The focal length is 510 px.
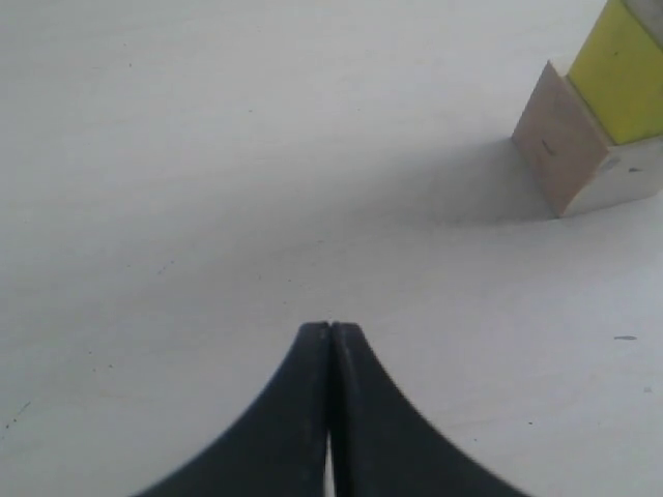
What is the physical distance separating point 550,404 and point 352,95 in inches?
10.78

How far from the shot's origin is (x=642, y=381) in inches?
12.35

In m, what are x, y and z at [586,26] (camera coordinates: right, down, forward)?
(0.235, -0.181, 0.470)

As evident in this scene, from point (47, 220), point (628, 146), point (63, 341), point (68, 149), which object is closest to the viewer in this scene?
point (628, 146)

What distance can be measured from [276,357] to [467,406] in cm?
12.0

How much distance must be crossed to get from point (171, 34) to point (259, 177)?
0.183m

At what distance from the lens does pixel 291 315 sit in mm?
336

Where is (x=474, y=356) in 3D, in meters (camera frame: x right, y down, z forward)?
(0.091, 0.082, 0.321)

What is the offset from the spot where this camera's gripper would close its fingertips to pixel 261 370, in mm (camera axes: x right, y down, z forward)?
(-44, 59, 199)

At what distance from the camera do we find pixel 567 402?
308 mm

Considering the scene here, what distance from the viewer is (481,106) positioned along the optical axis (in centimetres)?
42.4

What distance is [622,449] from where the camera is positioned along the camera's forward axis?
0.967 feet

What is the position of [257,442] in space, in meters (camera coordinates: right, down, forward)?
(-0.010, 0.030, 0.070)

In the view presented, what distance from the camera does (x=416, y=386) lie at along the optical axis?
1.026 feet

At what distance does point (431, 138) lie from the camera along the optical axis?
40.8 cm

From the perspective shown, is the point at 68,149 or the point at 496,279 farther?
the point at 68,149

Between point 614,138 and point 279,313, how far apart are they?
232 millimetres

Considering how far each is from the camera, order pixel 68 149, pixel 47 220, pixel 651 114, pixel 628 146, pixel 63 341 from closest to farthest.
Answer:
1. pixel 651 114
2. pixel 628 146
3. pixel 63 341
4. pixel 47 220
5. pixel 68 149

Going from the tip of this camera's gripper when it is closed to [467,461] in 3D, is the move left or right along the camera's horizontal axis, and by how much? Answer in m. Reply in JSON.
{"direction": "right", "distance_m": 0.017}

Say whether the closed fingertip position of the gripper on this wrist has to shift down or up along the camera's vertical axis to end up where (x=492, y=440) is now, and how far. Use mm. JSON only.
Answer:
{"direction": "down", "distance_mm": 93}

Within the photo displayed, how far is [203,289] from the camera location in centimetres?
34.5

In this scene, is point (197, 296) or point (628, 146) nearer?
point (628, 146)

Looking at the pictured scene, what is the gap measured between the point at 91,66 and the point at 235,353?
29.4 cm

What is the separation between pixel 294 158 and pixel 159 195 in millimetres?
106

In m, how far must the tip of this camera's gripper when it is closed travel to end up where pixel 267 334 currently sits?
0.217

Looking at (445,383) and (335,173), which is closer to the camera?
(445,383)

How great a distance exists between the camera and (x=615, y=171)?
0.327 m
